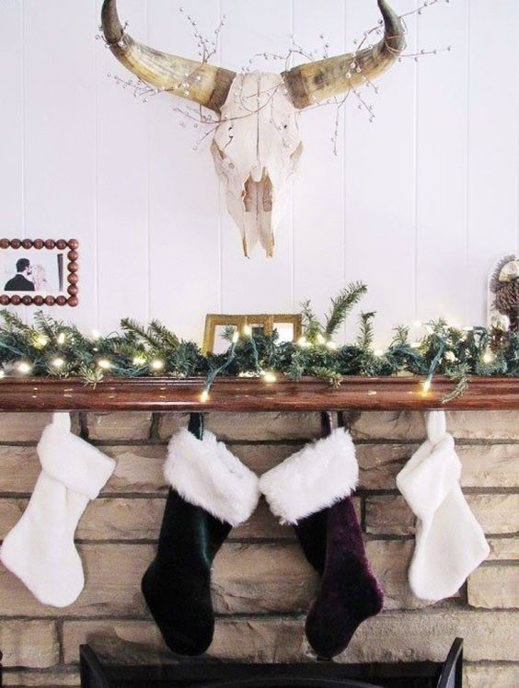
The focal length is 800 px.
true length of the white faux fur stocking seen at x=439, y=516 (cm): 39
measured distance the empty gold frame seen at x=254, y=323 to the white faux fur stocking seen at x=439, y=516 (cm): 61
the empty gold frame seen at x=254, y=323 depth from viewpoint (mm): 1887
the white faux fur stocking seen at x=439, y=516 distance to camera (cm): 173
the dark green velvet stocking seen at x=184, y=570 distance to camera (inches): 65
